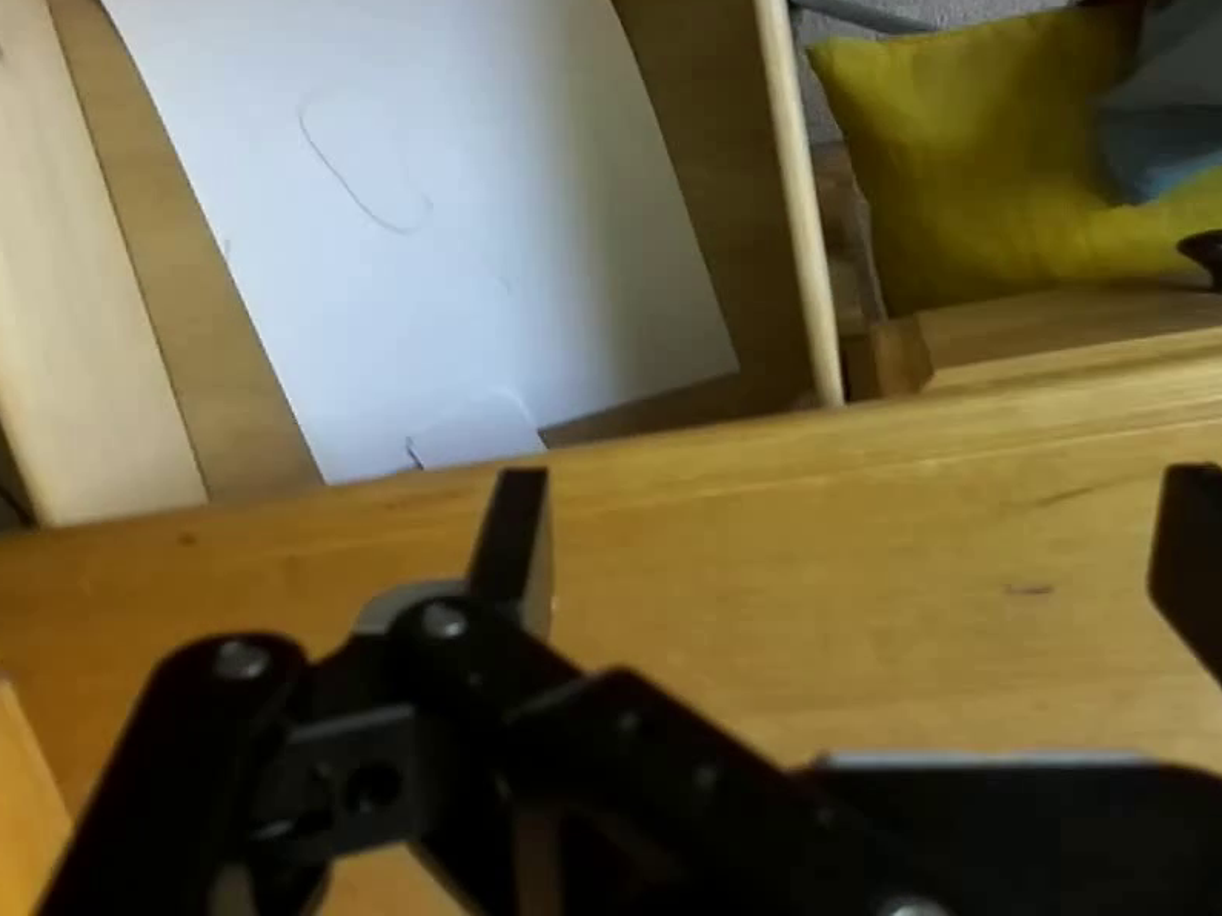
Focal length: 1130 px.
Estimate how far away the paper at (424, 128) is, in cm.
52.9
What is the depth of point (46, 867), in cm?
43.7
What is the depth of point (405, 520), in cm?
38.4
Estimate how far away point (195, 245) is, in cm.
53.1
